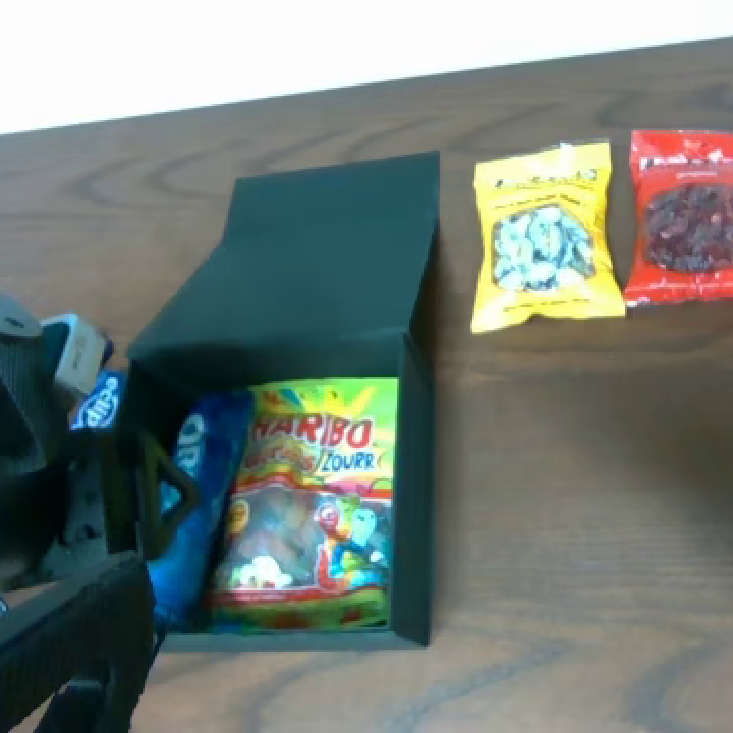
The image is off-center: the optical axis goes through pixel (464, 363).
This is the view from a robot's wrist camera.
Tell me where the Haribo packet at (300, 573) is, measured from the fingertips: x, y, z in cm, camera axes x right, y down, z forward. (-10.3, 9.8, 32.1)
